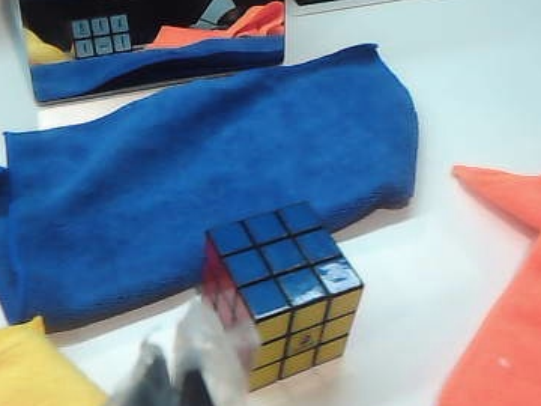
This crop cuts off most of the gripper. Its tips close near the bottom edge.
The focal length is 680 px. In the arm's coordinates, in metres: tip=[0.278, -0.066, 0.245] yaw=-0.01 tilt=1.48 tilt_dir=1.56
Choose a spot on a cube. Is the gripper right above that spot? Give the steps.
Cube: pixel (284, 290)
Spot straight below the gripper: below the image
Gap right in the image: about 0.033 m
Gap up in the image: about 0.152 m
Image right, in the arm's axes = (cos(yaw), sin(yaw)) = (cos(-0.01), sin(-0.01)) = (1.000, -0.010)
Image up, in the arm's axes = (-sin(yaw), cos(yaw)) = (0.010, 1.000)
Move = gap right * image right + gap up * image up = 0.033 * (1.000, -0.010) + 0.152 * (0.010, 1.000) = (0.035, 0.152) m
Target = tip + move = (0.278, -0.066) + (0.035, 0.152) = (0.313, 0.086) m
Distance to move = sqrt(0.035^2 + 0.152^2) = 0.156 m
Lined up (within 0.02 m)? 0.156 >= 0.02, so no
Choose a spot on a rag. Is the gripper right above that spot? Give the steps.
Rag: pixel (197, 175)
Spot straight below the gripper: below the image
Gap right in the image: about -0.013 m
Gap up in the image: about 0.279 m
Image right, in the arm's axes = (cos(yaw), sin(yaw)) = (cos(-0.01), sin(-0.01)) = (1.000, -0.010)
Image up, in the arm's axes = (-sin(yaw), cos(yaw)) = (0.010, 1.000)
Move = gap right * image right + gap up * image up = -0.013 * (1.000, -0.010) + 0.279 * (0.010, 1.000) = (-0.010, 0.279) m
Target = tip + move = (0.278, -0.066) + (-0.010, 0.279) = (0.268, 0.213) m
Distance to move = sqrt((-0.010)^2 + 0.279^2) = 0.279 m
Lined up (within 0.02 m)? 0.279 >= 0.02, so no
